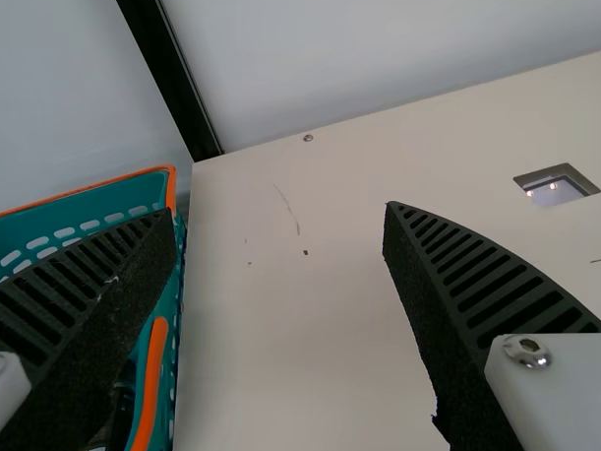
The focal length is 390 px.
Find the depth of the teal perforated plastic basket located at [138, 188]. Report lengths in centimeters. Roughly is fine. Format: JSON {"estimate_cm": 48}
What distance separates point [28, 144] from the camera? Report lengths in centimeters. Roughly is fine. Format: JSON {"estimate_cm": 54}
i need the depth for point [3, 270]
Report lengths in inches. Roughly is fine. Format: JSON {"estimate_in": 19}
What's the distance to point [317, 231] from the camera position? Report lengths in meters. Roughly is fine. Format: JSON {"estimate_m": 0.41}
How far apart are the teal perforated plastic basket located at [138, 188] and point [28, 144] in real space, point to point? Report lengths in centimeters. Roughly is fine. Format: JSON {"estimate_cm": 21}
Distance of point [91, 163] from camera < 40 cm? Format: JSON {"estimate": false}
